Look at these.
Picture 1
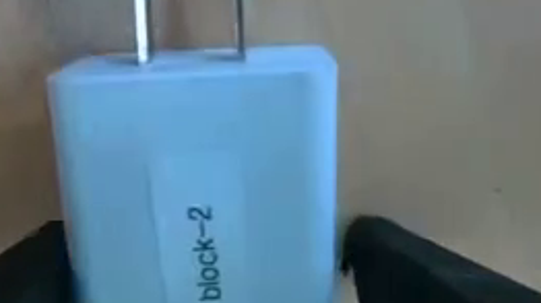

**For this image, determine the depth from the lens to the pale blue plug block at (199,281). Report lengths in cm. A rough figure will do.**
9 centimetres

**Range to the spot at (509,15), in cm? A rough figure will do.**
10 centimetres

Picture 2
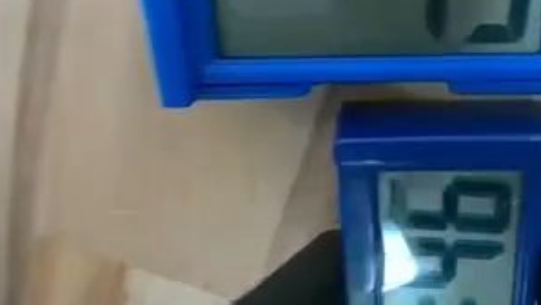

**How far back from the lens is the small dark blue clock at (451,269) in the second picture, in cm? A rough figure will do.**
9 centimetres

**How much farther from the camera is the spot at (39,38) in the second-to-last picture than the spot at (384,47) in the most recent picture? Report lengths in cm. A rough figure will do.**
2 centimetres

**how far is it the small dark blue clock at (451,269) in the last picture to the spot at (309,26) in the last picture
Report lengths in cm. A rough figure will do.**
4 centimetres

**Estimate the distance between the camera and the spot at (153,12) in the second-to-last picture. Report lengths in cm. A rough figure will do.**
10 centimetres

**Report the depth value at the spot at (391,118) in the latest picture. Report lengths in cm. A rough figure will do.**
9 centimetres

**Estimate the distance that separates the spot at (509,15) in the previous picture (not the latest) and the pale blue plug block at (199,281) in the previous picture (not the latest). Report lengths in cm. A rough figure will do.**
6 centimetres

